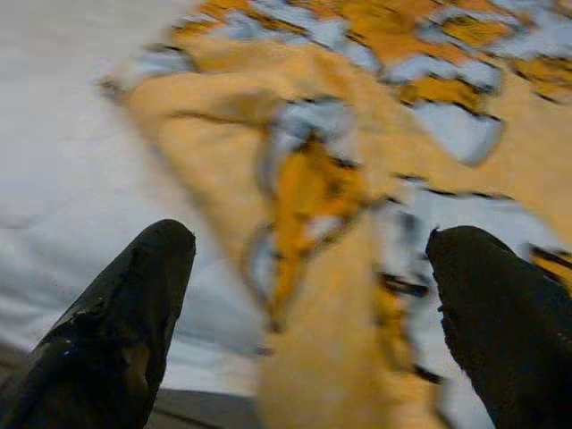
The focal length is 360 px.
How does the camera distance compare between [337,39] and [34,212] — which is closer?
[34,212]

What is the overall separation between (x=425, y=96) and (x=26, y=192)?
460mm

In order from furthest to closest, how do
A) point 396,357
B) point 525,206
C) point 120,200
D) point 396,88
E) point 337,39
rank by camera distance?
point 337,39 > point 396,88 > point 120,200 > point 525,206 > point 396,357

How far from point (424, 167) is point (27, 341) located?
0.423 meters

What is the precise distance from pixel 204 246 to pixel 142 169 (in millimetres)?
126

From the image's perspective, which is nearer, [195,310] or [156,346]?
[156,346]

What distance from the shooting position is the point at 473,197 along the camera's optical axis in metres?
0.295

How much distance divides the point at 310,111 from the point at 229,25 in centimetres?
42.1

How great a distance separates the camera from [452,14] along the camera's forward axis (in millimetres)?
649

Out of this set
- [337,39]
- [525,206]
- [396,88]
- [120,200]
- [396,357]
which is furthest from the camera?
[337,39]

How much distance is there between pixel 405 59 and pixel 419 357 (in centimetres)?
42.7

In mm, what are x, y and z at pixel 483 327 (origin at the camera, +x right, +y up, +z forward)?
(41, -24, 75)

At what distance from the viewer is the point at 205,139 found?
321 mm

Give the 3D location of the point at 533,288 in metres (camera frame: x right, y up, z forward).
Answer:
(0.046, -0.014, 0.068)

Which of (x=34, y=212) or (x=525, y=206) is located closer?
(x=525, y=206)

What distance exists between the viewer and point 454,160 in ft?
1.128

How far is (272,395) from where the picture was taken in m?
0.262

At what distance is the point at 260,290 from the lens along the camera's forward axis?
280 millimetres

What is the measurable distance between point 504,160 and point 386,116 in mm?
122

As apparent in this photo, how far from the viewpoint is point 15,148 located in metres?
0.431

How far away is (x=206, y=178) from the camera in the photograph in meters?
0.308

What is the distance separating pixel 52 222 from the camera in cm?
36.3

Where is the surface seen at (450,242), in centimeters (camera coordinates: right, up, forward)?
(4.2, -0.8, 9.3)
